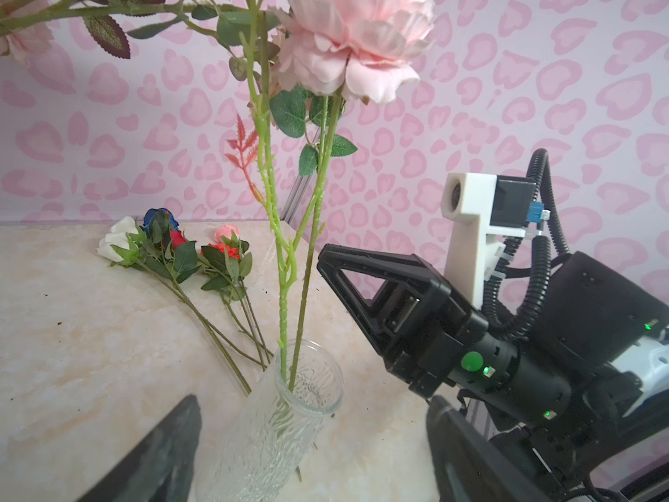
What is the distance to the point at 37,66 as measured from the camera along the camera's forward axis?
368 mm

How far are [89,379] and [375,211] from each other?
0.72 metres

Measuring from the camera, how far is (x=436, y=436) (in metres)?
0.09

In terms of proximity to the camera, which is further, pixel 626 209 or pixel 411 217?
pixel 411 217

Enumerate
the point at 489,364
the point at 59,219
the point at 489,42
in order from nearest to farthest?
the point at 489,364, the point at 59,219, the point at 489,42

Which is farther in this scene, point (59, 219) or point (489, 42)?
point (489, 42)

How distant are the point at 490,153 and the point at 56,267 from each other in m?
0.88

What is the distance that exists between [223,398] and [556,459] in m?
0.36

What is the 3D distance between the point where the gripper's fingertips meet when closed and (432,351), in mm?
113

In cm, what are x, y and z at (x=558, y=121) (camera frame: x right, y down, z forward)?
(46.2, -25.2, 62.5)

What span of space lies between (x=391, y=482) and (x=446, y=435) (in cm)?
43.3

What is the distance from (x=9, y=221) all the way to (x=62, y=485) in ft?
1.43

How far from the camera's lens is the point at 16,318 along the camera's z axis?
0.32 m

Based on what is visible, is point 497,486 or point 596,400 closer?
point 497,486

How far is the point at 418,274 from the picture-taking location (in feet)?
0.65

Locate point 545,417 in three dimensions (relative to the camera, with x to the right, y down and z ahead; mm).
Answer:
(153, 114, 220)

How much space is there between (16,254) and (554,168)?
0.99 meters

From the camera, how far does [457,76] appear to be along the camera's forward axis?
708 mm

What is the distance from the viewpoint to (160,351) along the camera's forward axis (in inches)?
15.13

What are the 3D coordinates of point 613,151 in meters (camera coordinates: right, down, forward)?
(0.533, -0.179, 0.590)

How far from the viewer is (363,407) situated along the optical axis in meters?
0.50

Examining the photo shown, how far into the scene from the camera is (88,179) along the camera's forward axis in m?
0.49

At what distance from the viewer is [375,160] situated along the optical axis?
833 millimetres

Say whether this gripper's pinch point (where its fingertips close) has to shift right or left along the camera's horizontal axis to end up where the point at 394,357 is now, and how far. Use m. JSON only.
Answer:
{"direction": "right", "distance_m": 0.050}

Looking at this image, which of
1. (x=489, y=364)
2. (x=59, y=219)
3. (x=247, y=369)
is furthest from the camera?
(x=59, y=219)

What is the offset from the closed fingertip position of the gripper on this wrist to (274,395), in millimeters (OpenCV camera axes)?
(-39, 56, 125)

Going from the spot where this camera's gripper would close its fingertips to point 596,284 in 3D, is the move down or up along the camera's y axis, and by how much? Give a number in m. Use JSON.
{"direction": "up", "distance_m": 0.031}
